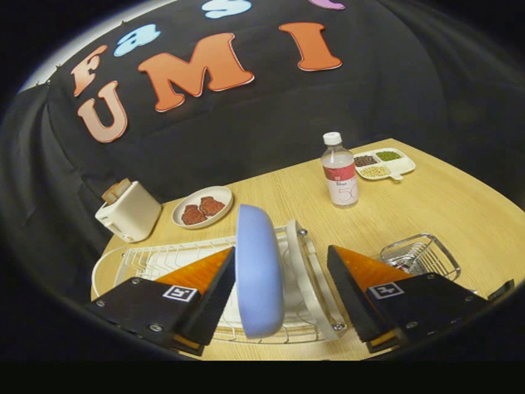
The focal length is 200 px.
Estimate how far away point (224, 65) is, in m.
0.473
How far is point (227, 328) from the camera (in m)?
0.203
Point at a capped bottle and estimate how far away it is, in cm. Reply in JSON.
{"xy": [339, 171], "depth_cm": 33.3}
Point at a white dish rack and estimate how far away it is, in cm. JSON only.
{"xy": [154, 259], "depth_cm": 37.3}
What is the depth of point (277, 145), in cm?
63.3
